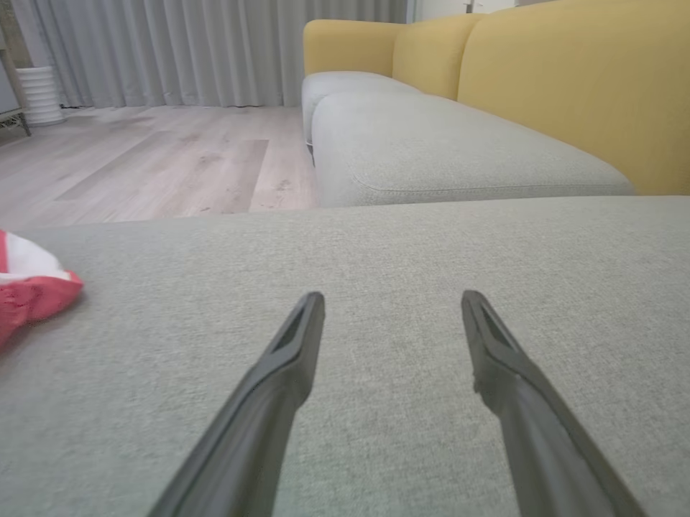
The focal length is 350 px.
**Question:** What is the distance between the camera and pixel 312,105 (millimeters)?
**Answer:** about 1609 mm

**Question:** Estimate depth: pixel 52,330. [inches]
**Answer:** about 8.3 in

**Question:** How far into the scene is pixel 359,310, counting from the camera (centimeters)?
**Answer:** about 20.8 cm

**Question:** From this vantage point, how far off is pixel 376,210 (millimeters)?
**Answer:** about 355 mm

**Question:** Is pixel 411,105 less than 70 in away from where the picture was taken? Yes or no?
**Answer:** yes

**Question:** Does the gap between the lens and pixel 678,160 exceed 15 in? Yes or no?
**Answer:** yes

